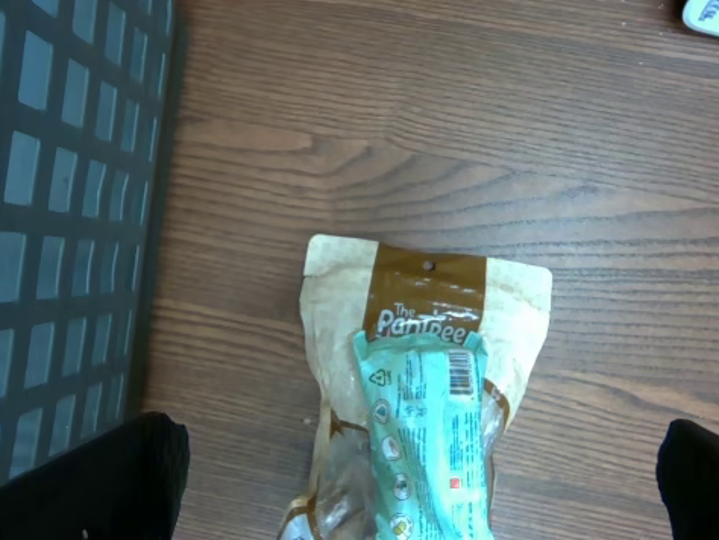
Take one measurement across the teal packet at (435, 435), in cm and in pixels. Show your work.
Actual size ≈ 6.0 cm
Edge pixels: (370, 437), (481, 434)
Size in pixels = √((481 - 370)² + (437 - 434)²) = 111 px
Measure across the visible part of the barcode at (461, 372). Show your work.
Actual size ≈ 2.5 cm
Edge pixels: (461, 349), (461, 395)
Size in pixels = 395 - 349 = 46 px
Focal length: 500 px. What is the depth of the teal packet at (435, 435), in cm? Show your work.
Distance = focal length · actual size / size in pixels = 500 · 6.0 / 111 = 27.0 cm
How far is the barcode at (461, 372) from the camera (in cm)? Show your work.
Distance = focal length · actual size / size in pixels = 500 · 2.5 / 46 = 27.2 cm
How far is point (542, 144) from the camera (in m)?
0.32
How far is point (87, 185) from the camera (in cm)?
21.7
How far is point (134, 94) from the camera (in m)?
0.25
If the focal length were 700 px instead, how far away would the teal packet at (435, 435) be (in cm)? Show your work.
Distance = focal length · actual size / size in pixels = 700 · 6.0 / 111 = 37.8 cm
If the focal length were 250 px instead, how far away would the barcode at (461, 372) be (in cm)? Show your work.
Distance = focal length · actual size / size in pixels = 250 · 2.5 / 46 = 13.6 cm
